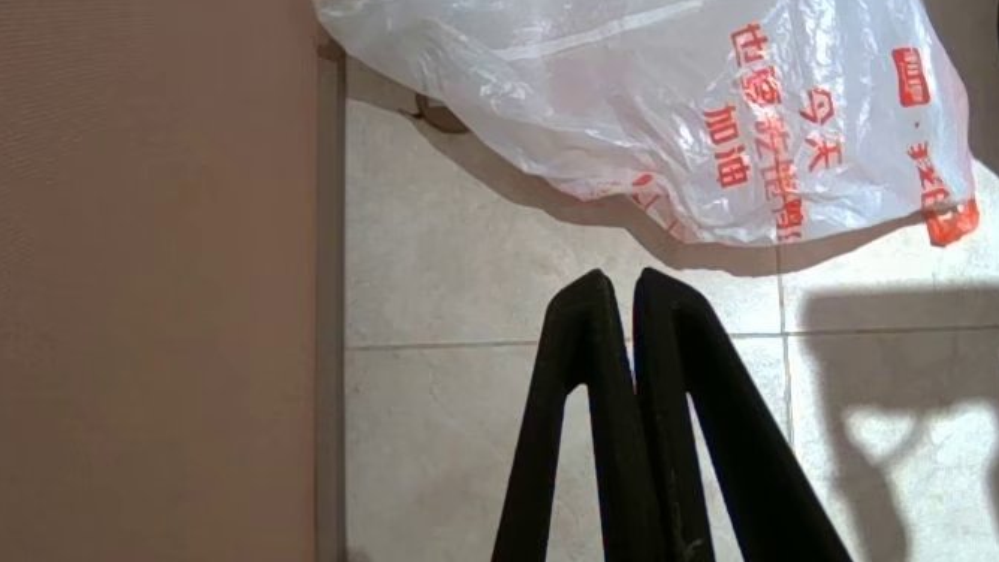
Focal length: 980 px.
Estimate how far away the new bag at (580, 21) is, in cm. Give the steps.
Physical size ≈ 37.7 cm
Endpoints: (320, 21), (926, 21)
Size in the image = 926 - 320 = 606 px
Depth = focal length × physical size / size in the image = 980 × 37.7 / 606 = 61.0 cm
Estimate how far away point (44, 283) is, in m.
0.346
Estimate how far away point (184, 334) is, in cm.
44.8
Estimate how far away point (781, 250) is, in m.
0.680
